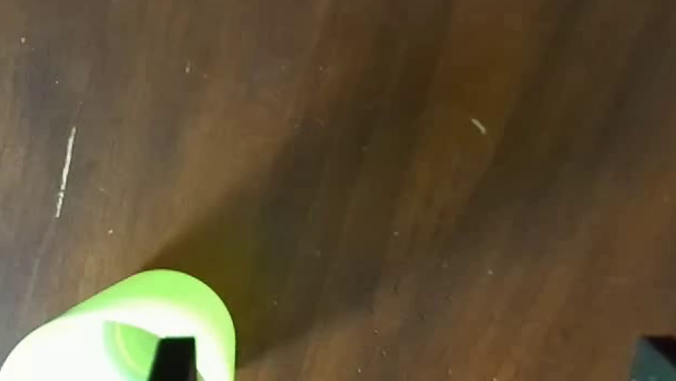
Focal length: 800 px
Query: What depth would a depth sensor at the camera report for pixel (385, 145)? No need to be exact.
Result: 0.31 m or so.
Query: distance from camera to pixel (451, 278)? No need to be exact.
Result: I'd estimate 0.32 m.
Query: i need the depth for pixel (432, 15)
No need to be exact.
Result: That's 0.30 m.
Query: How far apart, point to point, are pixel (432, 15) and pixel (385, 145)? No need to be exact.
Result: They're about 0.05 m apart.
Query: depth of pixel (271, 153)
No need to be exact.
Result: It's about 0.31 m away.
Query: From where this photo was taken, how far away is pixel (50, 169)? No need to be exact.
Result: 0.31 m from the camera.
